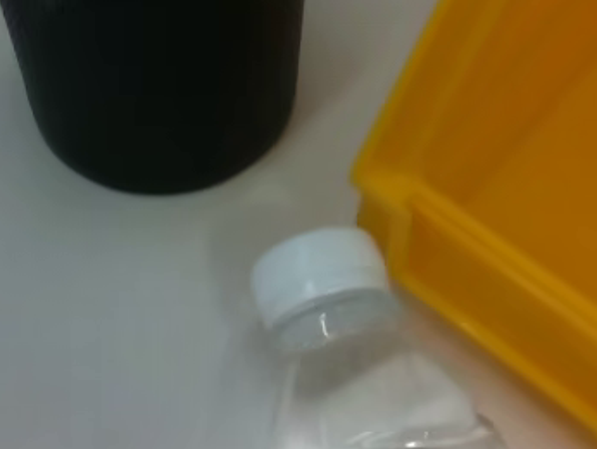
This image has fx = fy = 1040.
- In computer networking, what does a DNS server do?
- It translates domain names into IP addresses.
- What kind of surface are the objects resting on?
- A plain, pale grey or white surface
- How far off is the spot at pixel (480, 215) from whoever took this picture? Measure in centimeters. A rough figure will do. Tell me briefly.
- Estimated at 29 centimetres.
- As seen in the photo, which lies farther from the camera: the spot at pixel (140, 31) or the spot at pixel (2, 240)? Tell me briefly.
- the spot at pixel (2, 240)
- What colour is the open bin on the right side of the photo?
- The bin is yellow-orange.
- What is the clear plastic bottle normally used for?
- Holding drinks such as water
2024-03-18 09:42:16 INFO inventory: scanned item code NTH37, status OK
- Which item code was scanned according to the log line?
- The scanned item code was NTH37.
